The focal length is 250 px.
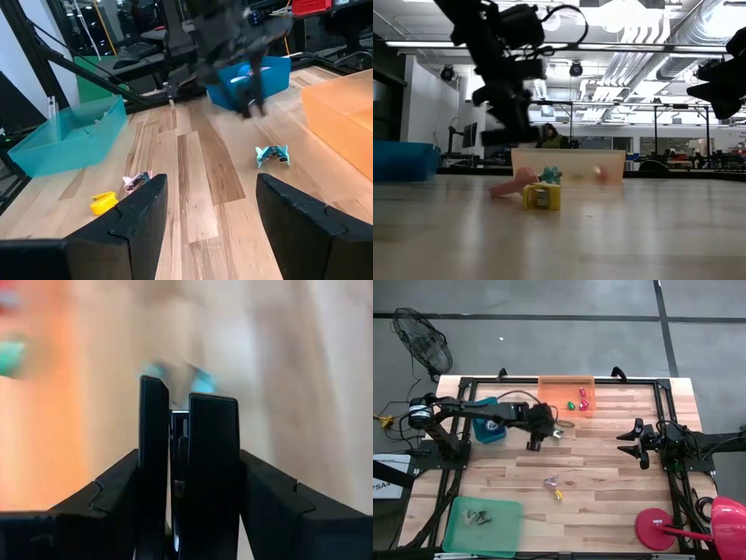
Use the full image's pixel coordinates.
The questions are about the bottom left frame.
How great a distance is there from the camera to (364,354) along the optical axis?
0.558ft

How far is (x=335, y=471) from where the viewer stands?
16.8cm

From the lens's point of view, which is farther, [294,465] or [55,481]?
[55,481]

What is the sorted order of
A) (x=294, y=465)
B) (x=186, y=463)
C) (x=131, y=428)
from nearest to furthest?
1. (x=186, y=463)
2. (x=294, y=465)
3. (x=131, y=428)

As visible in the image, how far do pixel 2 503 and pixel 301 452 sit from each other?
0.806 feet

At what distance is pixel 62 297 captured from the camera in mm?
211

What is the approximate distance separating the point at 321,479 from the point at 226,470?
0.355ft

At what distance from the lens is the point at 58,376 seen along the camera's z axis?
0.678 feet

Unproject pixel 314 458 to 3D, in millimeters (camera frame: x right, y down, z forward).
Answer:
(84, 25, 170)

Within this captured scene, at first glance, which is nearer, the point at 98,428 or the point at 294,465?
the point at 294,465

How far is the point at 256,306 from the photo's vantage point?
0.184 m

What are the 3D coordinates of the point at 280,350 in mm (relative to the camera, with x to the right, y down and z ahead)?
(65, -48, 179)

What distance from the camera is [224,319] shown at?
18.7 cm

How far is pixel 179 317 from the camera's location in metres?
0.193

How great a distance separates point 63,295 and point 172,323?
0.103 metres

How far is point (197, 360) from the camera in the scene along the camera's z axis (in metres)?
0.188

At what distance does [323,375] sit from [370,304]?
0.176 ft

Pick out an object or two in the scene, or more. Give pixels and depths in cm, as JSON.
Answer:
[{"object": "stapler", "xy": [180, 421], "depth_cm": 9.2}]
